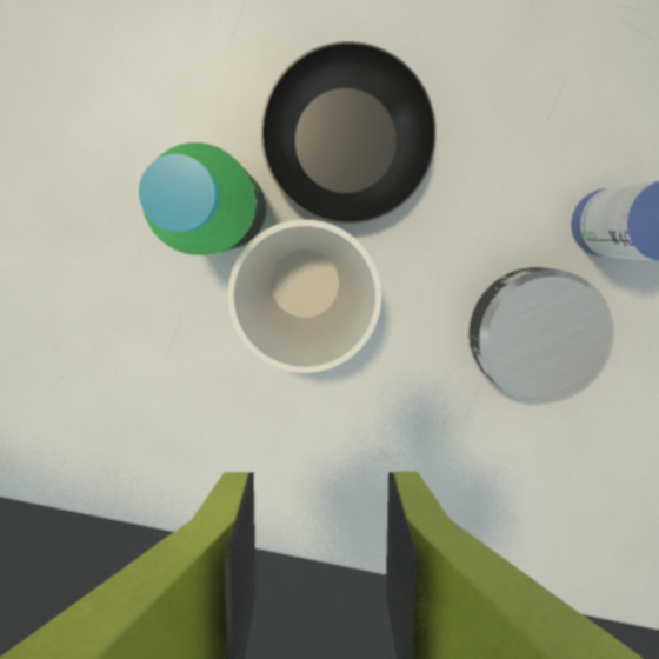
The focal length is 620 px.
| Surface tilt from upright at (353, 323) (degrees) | 9 |
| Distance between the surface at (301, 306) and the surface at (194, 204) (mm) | 169 |
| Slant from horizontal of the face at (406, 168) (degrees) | 45 |
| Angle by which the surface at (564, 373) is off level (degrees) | 0 |
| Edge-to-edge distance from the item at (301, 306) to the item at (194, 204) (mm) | 4 |
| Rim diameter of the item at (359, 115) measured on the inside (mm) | 101 |
